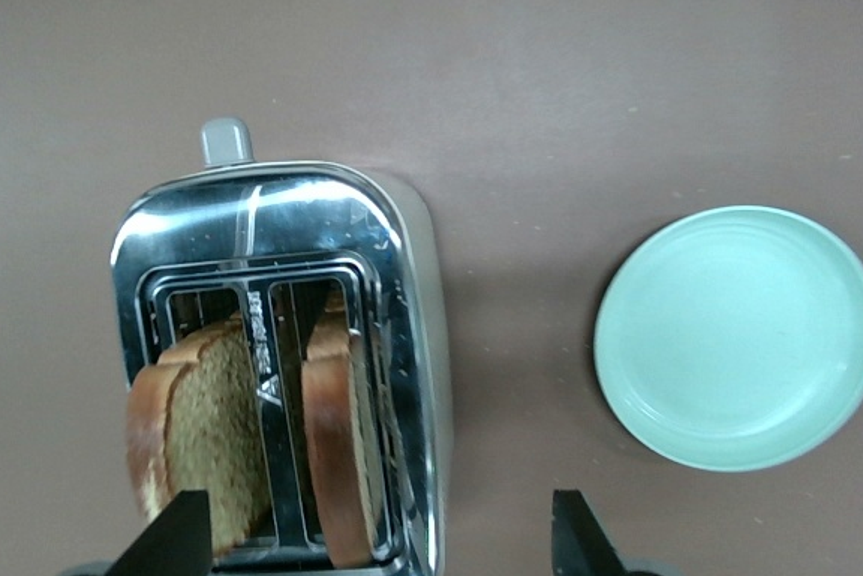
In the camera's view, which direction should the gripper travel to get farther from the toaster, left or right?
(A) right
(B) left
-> A
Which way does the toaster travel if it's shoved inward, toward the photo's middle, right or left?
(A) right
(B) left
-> A
